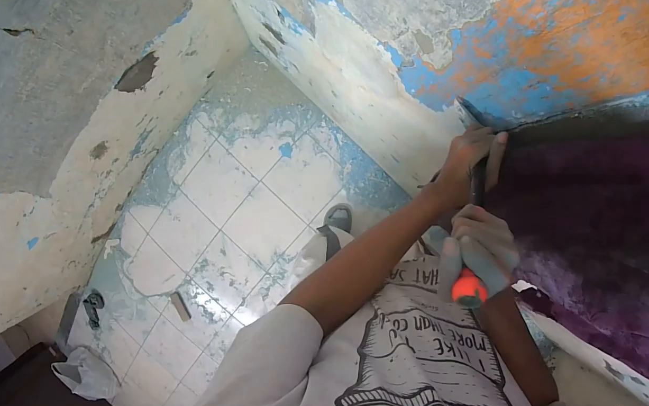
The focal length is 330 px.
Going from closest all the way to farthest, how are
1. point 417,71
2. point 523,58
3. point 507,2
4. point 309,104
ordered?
point 507,2 < point 523,58 < point 417,71 < point 309,104

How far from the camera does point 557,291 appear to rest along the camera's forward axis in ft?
1.843

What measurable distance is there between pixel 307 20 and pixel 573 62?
0.591m

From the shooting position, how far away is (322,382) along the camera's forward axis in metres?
0.259

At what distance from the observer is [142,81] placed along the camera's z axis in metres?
0.961

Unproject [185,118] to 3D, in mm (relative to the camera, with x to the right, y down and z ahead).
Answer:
(-683, -402, 1436)

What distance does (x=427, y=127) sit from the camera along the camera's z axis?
653mm

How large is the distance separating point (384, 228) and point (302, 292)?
0.126 m

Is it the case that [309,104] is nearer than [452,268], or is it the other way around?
[452,268]

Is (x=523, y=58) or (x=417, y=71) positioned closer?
(x=523, y=58)

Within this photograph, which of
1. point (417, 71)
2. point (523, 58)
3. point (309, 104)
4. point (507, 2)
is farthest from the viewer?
point (309, 104)

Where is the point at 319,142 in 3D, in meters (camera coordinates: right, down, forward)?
(-0.029, -0.273, 1.465)

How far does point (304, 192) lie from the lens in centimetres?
148.0

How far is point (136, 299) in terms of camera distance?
1.469 meters

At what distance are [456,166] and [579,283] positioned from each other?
40.3 centimetres

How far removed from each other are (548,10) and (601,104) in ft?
0.356

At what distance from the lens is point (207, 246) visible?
1491 millimetres

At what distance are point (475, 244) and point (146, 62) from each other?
1113 mm

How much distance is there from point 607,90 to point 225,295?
159.4cm

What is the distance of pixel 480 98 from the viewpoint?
41.0cm

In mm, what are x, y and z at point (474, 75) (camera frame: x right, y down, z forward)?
(189, -172, 373)

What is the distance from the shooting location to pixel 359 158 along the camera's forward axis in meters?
1.461
